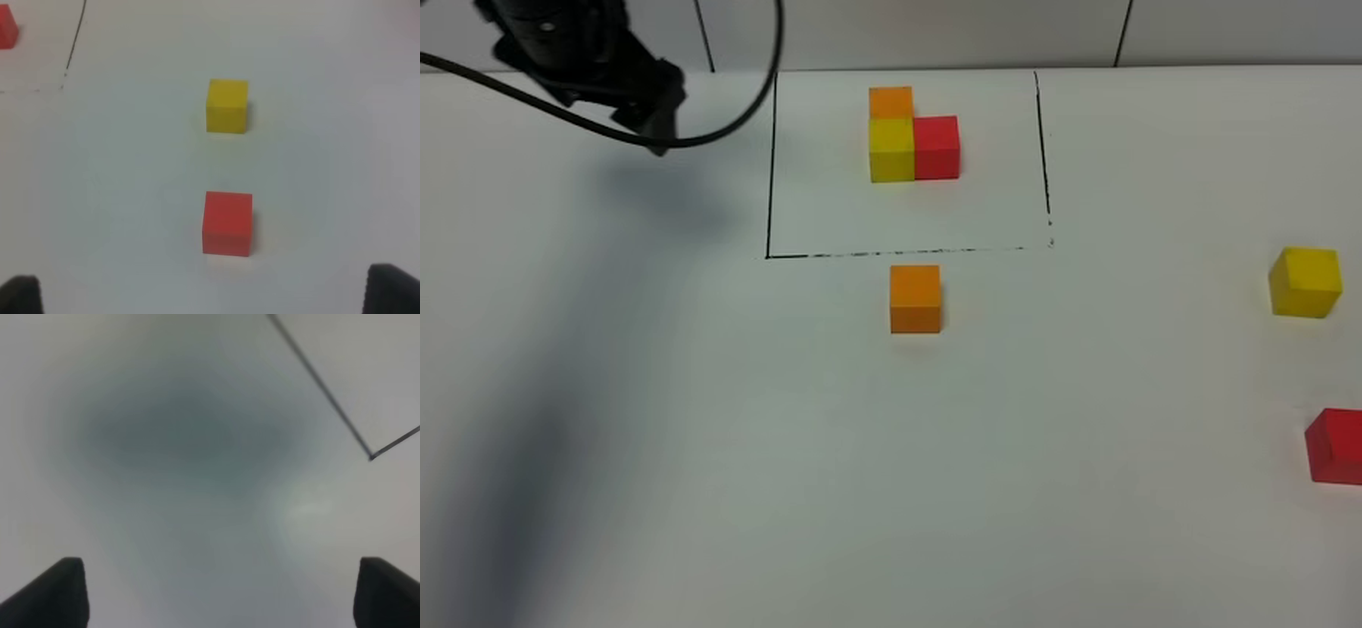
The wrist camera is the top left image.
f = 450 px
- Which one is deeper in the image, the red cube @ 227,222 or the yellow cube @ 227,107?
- The yellow cube.
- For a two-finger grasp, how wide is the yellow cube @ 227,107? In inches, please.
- Something like 1.6 in.
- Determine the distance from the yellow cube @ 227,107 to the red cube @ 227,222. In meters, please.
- Roughly 0.136 m in a straight line.
